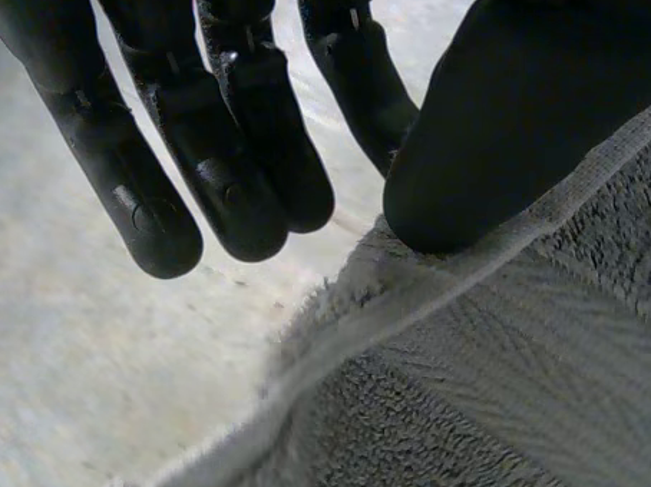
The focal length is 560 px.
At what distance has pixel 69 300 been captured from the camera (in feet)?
2.542

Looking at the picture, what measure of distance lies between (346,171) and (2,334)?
537 mm

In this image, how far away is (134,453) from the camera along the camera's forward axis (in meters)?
0.636

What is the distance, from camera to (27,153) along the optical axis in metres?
0.956

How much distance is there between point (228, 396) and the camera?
0.634m

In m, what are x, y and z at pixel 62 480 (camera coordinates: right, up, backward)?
(-0.313, -0.282, -0.648)

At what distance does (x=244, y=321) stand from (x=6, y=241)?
1.505 ft

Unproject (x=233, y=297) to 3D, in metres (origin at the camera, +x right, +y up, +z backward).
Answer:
(-0.115, -0.067, -0.695)

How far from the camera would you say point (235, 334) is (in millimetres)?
669

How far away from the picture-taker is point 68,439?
26.50 inches

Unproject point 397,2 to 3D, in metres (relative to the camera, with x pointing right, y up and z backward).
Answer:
(0.107, 0.359, -0.852)

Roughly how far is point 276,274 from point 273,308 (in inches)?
1.79

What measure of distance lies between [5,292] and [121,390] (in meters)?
0.284

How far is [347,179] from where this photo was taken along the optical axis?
72.6 cm

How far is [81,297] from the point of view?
771 millimetres

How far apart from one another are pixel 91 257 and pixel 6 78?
526 millimetres

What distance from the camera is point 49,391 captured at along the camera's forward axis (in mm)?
714

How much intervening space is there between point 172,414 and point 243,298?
0.159 m
